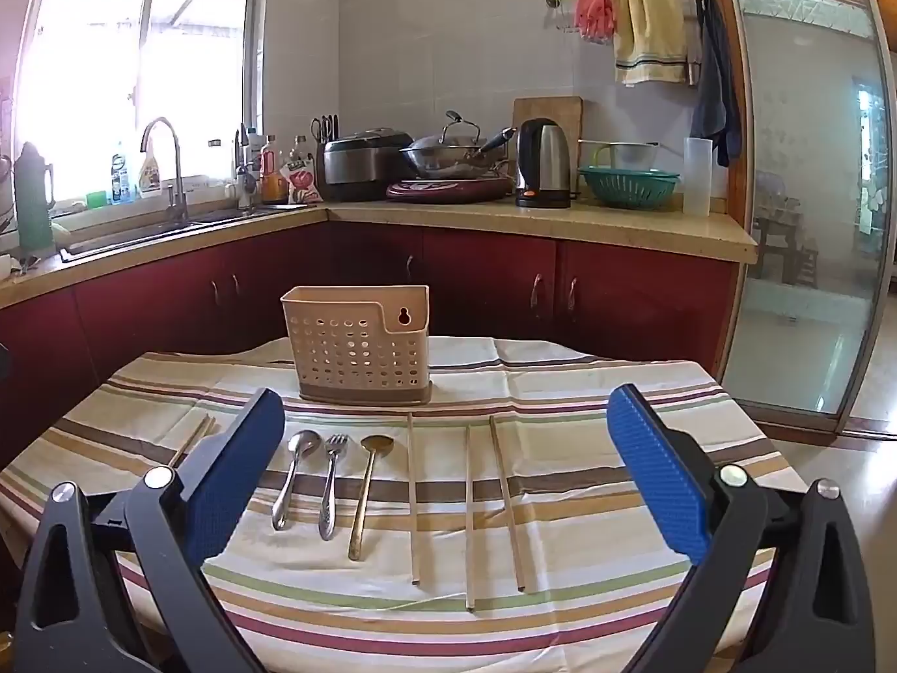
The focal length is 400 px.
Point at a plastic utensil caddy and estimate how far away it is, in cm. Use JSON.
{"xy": [358, 342], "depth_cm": 48.7}
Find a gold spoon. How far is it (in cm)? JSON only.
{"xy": [377, 445], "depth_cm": 42.5}
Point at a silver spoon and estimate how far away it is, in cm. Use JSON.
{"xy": [304, 442], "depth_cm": 42.1}
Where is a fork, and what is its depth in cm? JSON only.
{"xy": [337, 445], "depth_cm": 42.8}
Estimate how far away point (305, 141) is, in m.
1.470
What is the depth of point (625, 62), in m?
1.036
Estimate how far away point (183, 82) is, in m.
1.263
